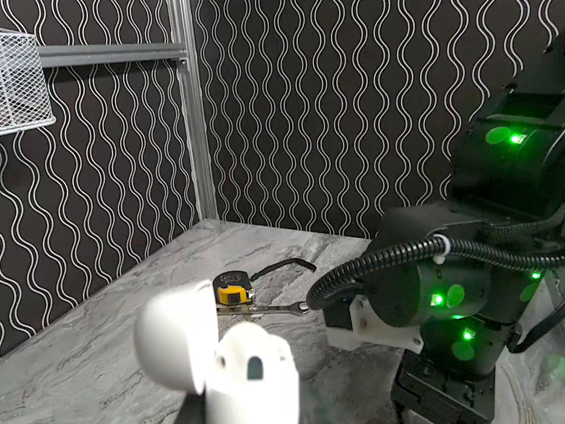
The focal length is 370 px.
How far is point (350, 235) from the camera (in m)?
0.86
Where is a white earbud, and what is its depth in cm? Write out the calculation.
Position in the image: (253, 380)
Endpoints: (206, 422), (298, 422)
Apparent size = 298 − 206 = 92 px
Physical size ≈ 1.7 cm
Distance from the camera = focal length × physical size / apparent size = 370 × 1.7 / 92 = 6.8 cm
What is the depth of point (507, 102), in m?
0.28
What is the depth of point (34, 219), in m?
0.64
